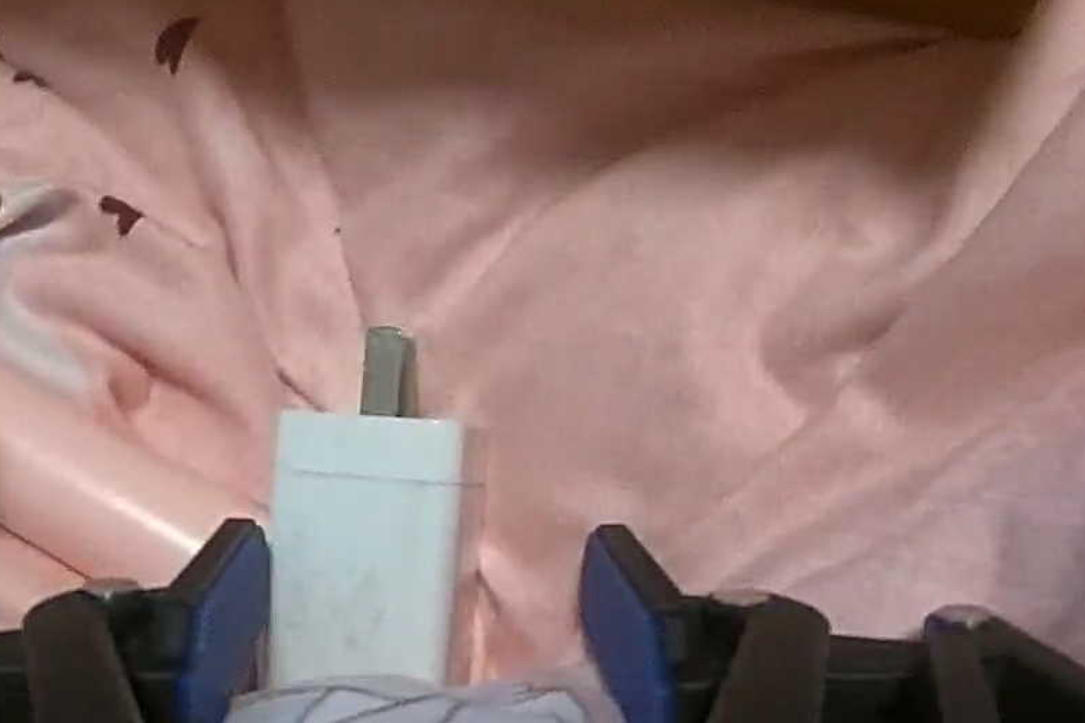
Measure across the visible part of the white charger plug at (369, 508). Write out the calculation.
Real span ≈ 2.6 cm
Opposite edges: (270, 508), (465, 508)
Apparent span = 465 − 270 = 195 px
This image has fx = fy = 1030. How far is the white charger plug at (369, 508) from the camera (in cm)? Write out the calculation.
Depth = focal length × real span / apparent span = 1030 × 2.6 / 195 = 13.7 cm
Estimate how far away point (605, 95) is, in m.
0.196
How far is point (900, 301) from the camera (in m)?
0.158
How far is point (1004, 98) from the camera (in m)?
0.153
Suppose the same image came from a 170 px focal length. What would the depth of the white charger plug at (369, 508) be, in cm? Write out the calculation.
Depth = focal length × real span / apparent span = 170 × 2.6 / 195 = 2.3 cm
